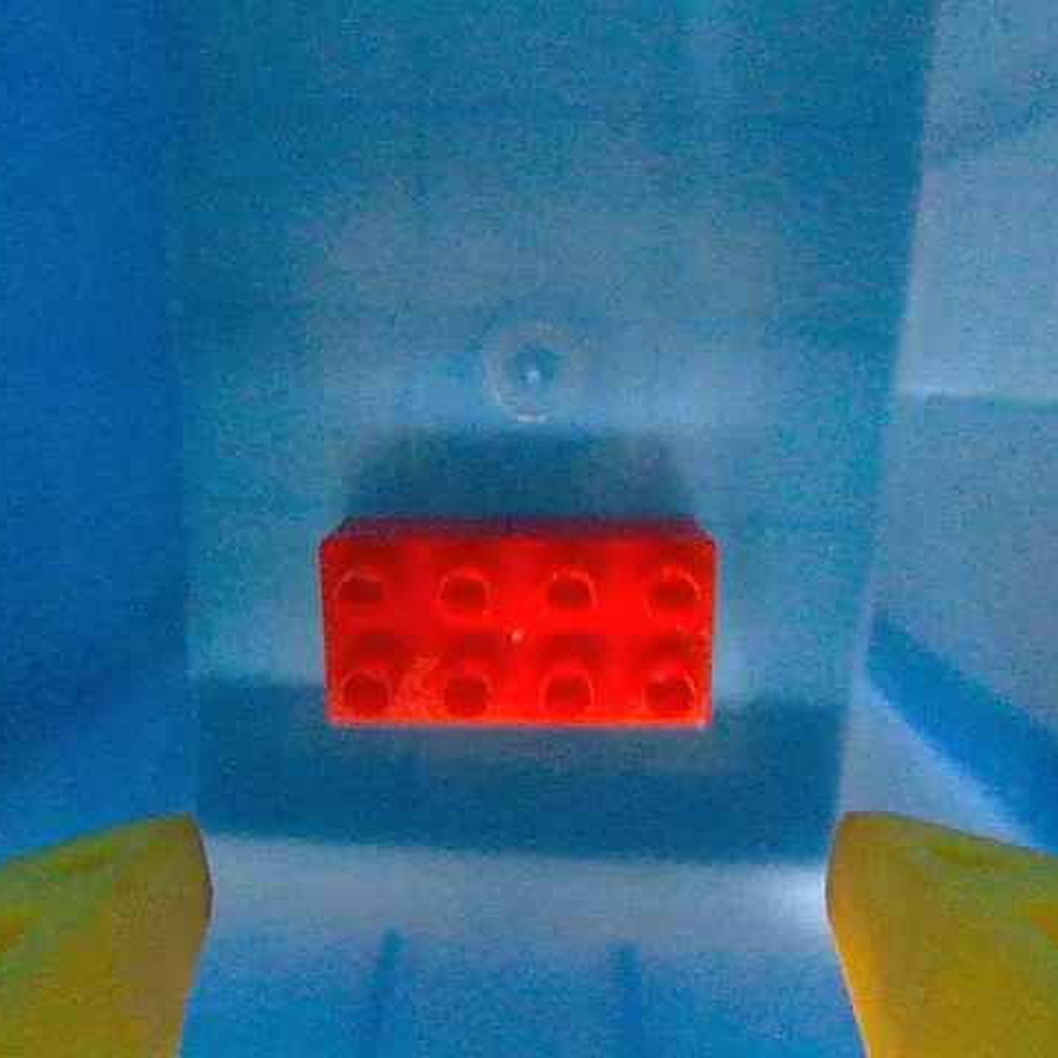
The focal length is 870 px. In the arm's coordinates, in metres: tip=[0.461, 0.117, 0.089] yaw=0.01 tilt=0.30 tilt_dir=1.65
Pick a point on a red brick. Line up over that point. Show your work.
Red brick: at (521, 624)
Going straight down, the gripper lands at: (520, 703)
Error right in the image ~ 0.000 m
Error up in the image ~ 0.013 m
Image right, in the arm's axes = (cos(yaw), sin(yaw)) = (cos(0.01), sin(0.01)) = (1.000, 0.010)
Image up, in the arm's axes = (-sin(yaw), cos(yaw)) = (-0.010, 1.000)
Move = error right * image right + error up * image up = 0.000 * (1.000, 0.010) + 0.013 * (-0.010, 1.000) = (0.000, 0.013) m
Target = tip + move = (0.461, 0.117) + (0.000, 0.013) = (0.461, 0.130) m
Distance to move = sqrt(0.000**2 + 0.013**2) = 0.013 m
Lined up to begin with (within 0.02 m)? 0.013 < 0.02, so yes
